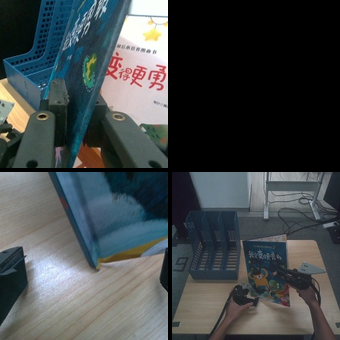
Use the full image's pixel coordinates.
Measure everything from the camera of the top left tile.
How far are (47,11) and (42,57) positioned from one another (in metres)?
0.17

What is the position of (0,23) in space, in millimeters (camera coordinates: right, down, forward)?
(-610, -446, 1057)

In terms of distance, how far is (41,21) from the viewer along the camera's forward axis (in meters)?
0.54

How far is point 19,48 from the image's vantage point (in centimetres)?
124.0

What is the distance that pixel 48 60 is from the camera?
53.2 cm

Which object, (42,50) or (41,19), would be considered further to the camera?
(42,50)

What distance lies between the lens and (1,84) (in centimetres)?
51.8

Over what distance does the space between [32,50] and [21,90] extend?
7.14 inches

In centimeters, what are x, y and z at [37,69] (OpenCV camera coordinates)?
(-15.6, -4.9, 51.3)

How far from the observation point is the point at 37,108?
1.279 ft

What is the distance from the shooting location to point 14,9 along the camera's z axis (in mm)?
1090

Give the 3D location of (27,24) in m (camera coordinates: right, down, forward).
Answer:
(-0.454, -0.480, 1.207)

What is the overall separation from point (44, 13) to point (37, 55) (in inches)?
5.93

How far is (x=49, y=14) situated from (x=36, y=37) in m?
0.10

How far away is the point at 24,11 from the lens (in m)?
1.15

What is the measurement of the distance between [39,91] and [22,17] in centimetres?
104.4

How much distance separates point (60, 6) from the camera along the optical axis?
0.48 m

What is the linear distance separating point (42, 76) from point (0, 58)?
91.9 centimetres

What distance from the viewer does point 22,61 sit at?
0.55m
